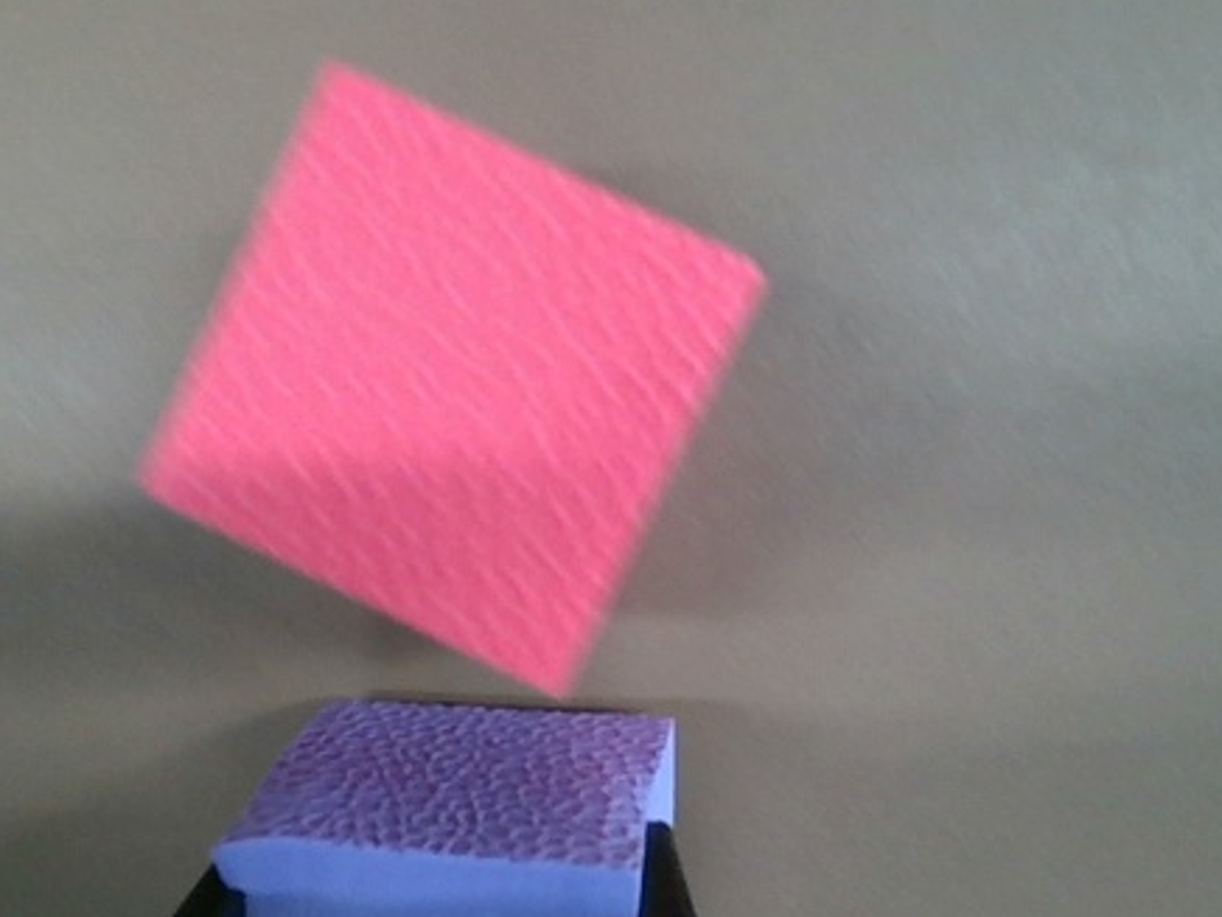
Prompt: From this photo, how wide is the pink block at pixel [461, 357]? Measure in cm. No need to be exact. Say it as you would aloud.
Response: Six centimetres

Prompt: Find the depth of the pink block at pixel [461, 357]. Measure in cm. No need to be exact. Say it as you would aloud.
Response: Fourteen centimetres

